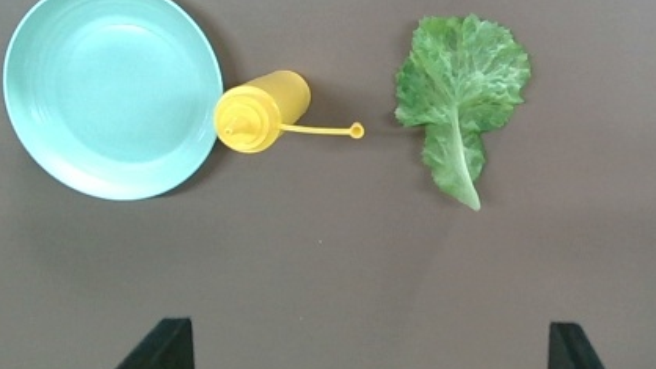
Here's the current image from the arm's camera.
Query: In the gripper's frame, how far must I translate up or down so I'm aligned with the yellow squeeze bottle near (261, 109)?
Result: 3.5 cm up
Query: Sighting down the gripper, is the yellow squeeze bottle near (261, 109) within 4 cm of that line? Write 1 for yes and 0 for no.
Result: 0
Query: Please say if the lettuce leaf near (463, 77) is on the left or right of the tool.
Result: Right!
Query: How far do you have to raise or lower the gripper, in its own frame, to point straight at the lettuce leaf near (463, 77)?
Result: 4.9 cm up
